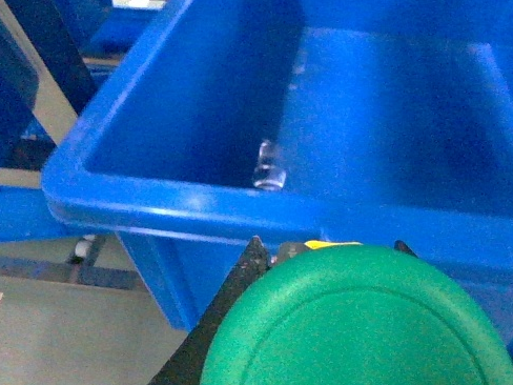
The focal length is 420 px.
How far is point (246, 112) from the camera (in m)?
0.468
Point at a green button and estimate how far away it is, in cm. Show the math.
Location: (358, 331)
Endpoints: (222, 323), (490, 323)
Apparent size = 490 − 222 = 268 px
Physical size ≈ 4.0 cm
Distance = focal length × physical size / apparent size = 420 × 4.0 / 268 = 6.3 cm
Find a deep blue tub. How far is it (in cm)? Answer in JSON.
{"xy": [186, 201], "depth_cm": 16.1}
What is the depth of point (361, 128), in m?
0.467
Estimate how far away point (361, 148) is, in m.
0.447
